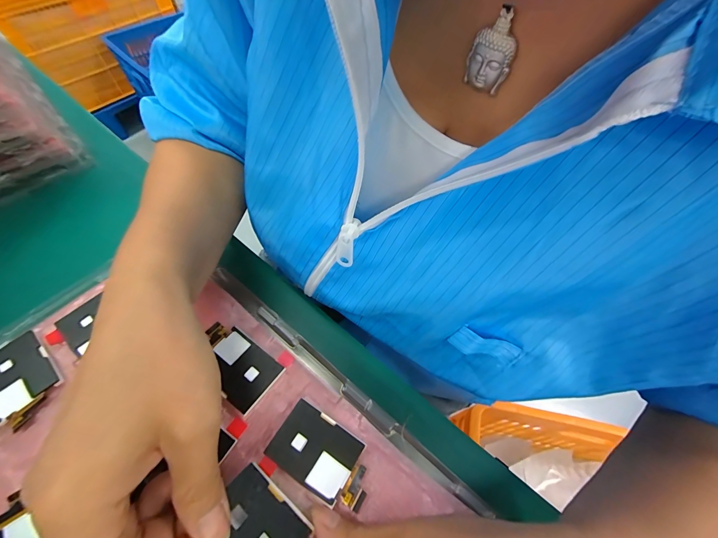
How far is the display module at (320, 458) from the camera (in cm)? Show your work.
Endpoints: (281, 426), (349, 475)
True span ≈ 4.7 cm
Apparent span = √((349 - 281)² + (475 - 426)²) = 84 px
Focal length ≈ 310 px
Depth = focal length · true span / apparent span = 310 · 4.7 / 84 = 17.3 cm
